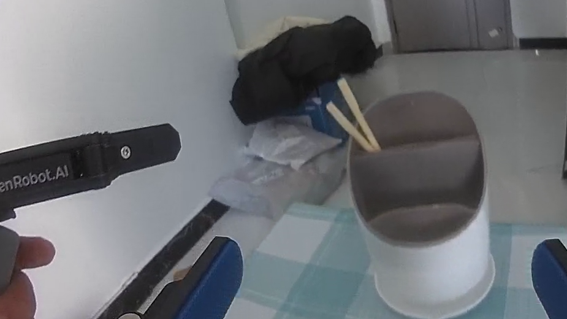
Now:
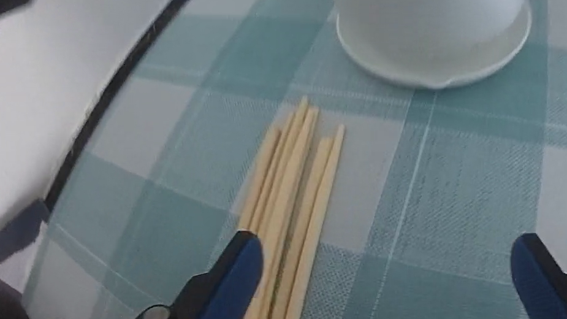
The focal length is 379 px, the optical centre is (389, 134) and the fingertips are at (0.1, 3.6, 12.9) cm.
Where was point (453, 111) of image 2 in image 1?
out of view
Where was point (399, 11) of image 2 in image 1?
[414, 284]
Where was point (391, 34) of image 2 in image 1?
[410, 294]
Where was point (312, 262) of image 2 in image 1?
out of view
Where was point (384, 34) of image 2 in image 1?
[405, 293]
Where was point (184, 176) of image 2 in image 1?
out of view
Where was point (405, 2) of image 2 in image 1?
[418, 280]
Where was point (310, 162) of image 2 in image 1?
out of view
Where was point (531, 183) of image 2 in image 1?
out of view
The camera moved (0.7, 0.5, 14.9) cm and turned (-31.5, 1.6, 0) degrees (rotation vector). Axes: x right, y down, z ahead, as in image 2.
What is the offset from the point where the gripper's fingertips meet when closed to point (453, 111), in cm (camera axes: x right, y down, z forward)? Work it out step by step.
Match in image 1: out of view, so can't triangulate
Depth by eye ≈ 19.4 cm
Right of the camera = (x − centre x) × depth ÷ focal length = (453 − 389) × 19.4 ÷ 379 = 3.3 cm
Down from the camera = (y − centre y) × depth ÷ focal length = (111 − 134) × 19.4 ÷ 379 = -1.2 cm
Offset = (right, down, depth) − fingertips = (3.3, -1.2, 19.4) − (0.1, 3.6, 12.9) = (3.2, -4.8, 6.5) cm
Between the fingers? no
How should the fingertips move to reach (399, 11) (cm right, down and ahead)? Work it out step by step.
Match in image 1: (414, 284)
Lens distortion: too large to triangulate
Depth by eye ≈ 15.6 cm
Right of the camera ≈ 0.4 cm
Down from the camera ≈ -5.3 cm
Offset = (right, down, depth) − fingertips = (0.4, -5.3, 15.6) − (0.1, 3.6, 12.9) = (0.3, -8.9, 2.7) cm
Between the fingers? no
